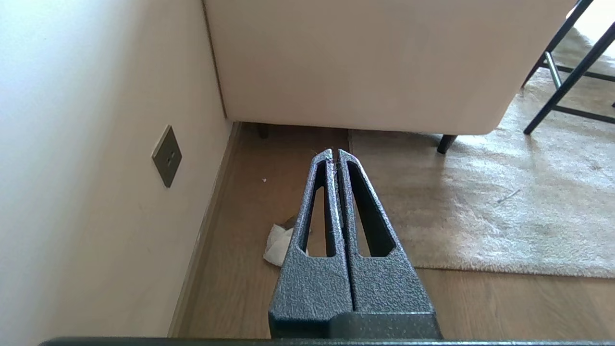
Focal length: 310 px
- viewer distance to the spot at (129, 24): 42.9 cm
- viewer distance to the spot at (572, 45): 174.4 cm
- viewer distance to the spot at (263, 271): 81.9 cm
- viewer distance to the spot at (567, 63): 160.6 cm
